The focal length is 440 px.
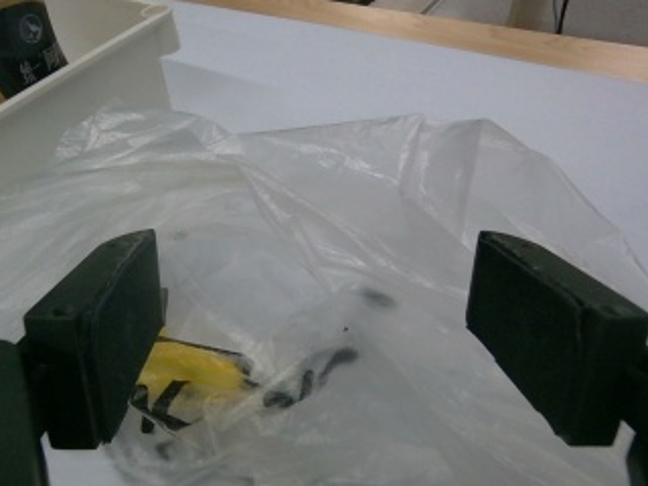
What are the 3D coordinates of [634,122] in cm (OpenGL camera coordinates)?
(19.1, 7.4, -28.5)

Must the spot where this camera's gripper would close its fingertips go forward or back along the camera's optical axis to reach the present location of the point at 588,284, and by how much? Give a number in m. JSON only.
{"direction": "back", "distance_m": 0.034}

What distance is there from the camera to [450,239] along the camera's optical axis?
0.227 meters

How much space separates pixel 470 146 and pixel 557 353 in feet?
0.736

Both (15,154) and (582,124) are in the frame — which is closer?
(15,154)

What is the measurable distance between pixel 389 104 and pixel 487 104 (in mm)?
65

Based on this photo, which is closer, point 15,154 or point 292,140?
point 15,154

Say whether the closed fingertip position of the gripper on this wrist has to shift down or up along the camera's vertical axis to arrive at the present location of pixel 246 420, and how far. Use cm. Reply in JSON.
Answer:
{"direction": "down", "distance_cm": 5.8}

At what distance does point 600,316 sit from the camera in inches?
2.72

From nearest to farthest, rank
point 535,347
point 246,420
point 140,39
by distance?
point 535,347 < point 246,420 < point 140,39

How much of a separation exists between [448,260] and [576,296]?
0.480 ft

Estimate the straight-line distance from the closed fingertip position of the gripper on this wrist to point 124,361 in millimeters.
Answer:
53

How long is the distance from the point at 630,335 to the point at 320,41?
0.374 metres

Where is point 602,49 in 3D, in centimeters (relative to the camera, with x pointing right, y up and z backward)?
(23.0, 16.1, -38.2)

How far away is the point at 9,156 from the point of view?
206 mm

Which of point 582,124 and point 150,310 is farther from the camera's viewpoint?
point 582,124

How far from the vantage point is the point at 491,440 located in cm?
16.2

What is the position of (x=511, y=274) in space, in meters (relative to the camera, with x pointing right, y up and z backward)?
(0.036, -0.006, -0.088)

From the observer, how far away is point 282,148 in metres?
0.291

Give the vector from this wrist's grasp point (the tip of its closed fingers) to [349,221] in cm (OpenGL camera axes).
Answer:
(1.3, 1.8, -12.7)

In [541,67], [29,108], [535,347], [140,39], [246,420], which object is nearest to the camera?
[535,347]

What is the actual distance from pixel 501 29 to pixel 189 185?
334 millimetres

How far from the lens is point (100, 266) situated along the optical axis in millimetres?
78

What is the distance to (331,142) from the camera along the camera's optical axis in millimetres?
291

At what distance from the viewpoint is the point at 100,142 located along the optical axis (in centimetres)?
25.3

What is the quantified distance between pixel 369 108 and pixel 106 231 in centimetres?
19.4

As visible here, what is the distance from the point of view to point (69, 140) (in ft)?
0.768
